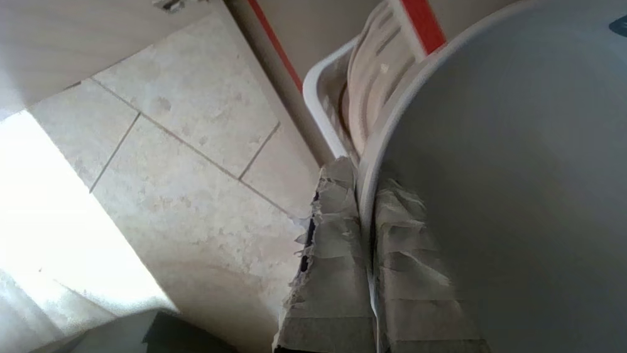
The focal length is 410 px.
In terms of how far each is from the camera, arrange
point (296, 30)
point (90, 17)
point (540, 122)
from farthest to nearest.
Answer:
point (296, 30) → point (90, 17) → point (540, 122)

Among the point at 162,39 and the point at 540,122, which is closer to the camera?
the point at 540,122

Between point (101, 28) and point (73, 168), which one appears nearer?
point (101, 28)

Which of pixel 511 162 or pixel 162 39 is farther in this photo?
pixel 162 39

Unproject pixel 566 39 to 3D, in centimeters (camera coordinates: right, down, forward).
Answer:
(9.2, -4.9, 14.7)

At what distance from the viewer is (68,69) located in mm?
525

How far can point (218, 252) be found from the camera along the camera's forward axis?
0.707 m

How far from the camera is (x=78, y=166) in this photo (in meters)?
0.674

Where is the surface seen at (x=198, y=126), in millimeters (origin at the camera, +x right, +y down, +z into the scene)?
(-182, -78, 663)

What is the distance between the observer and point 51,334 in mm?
728

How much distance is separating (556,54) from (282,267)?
617mm

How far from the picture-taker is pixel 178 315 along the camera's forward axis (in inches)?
28.67

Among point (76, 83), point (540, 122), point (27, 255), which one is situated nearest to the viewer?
point (540, 122)

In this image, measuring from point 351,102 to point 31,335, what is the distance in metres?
0.770

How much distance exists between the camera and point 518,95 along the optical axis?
0.524ft

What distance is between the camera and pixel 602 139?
0.539 feet

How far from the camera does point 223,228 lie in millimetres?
698

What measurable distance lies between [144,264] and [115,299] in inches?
3.48

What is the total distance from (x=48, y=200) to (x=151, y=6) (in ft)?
1.363

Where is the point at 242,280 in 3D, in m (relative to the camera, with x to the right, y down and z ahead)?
(-0.126, 0.185, 0.718)

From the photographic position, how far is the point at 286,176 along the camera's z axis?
26.84 inches

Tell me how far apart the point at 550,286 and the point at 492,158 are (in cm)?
6.4

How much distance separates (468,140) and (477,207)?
3.1cm
